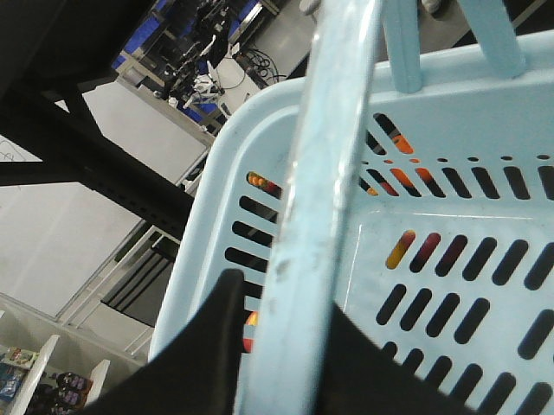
Seen from the camera, point (x=520, y=90) lies at a depth of 18.3 cm.
The range from the camera to point (x=523, y=264) is 26.2 cm.
Depth comparison of point (x=168, y=230) and point (x=308, y=86): the farther is point (x=168, y=230).
Along the camera's viewing axis, point (x=290, y=396) is 7.2 cm out.
The distance between the lens and point (x=264, y=155) is 27.1 cm.
Point (x=412, y=162) has a depth from the camera of 27.6 cm.
Point (x=308, y=86) and point (x=290, y=396) sit about 5.6 cm from each other.
